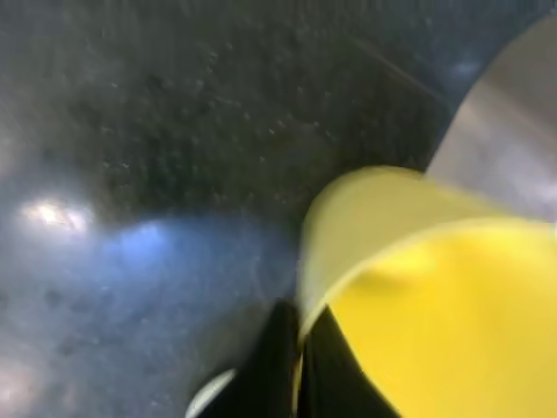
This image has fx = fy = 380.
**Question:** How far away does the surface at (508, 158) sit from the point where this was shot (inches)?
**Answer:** Around 7.3 in.

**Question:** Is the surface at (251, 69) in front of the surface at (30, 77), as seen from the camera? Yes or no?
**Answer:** No.

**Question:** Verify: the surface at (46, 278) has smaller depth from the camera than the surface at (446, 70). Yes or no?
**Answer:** Yes.

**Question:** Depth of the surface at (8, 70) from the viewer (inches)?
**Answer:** Around 4.2 in.

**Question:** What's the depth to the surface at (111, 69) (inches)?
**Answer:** Around 4.5 in.

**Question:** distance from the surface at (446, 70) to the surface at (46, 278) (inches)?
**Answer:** Around 6.7 in.

